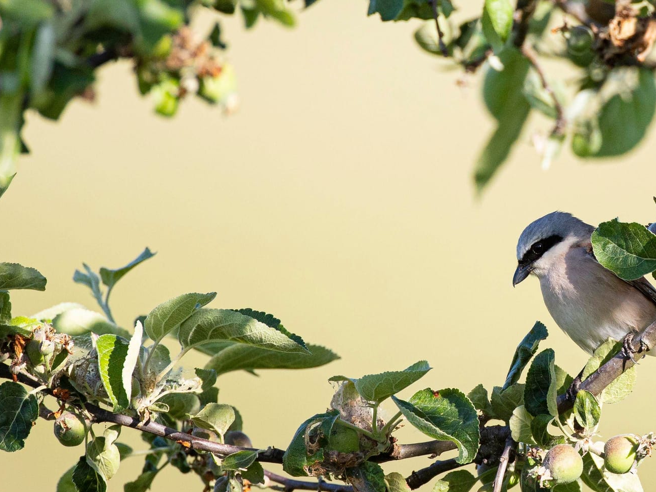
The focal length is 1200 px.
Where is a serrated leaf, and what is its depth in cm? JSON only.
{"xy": [267, 359], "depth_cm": 73.1}
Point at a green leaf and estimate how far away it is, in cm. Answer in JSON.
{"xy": [503, 111], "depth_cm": 65.8}
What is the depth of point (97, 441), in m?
0.687
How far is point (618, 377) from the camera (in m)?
0.707
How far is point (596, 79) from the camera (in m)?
0.674
